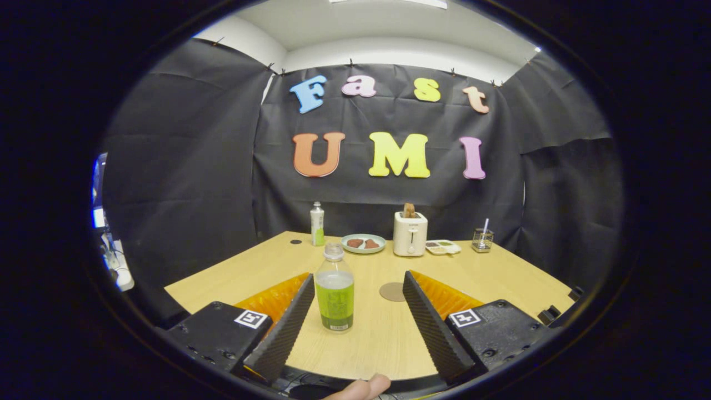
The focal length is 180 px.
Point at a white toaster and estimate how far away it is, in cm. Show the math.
Location: (411, 233)
Opposite edges: (393, 233), (426, 235)
Size in pixels = sqrt((426 - 393)**2 + (235 - 233)**2) = 33 px
True size ~ 12.8 cm
Depth = focal length * true size / size in pixels = 180 * 12.8 / 33 = 69.8 cm
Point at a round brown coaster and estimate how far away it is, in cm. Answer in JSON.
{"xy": [394, 291], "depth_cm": 40.4}
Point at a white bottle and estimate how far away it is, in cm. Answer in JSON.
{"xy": [316, 224], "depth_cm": 77.4}
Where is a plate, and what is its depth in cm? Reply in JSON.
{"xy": [362, 243], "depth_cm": 80.4}
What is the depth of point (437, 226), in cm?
94.5
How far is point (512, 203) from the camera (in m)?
0.862
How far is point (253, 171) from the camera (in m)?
0.976
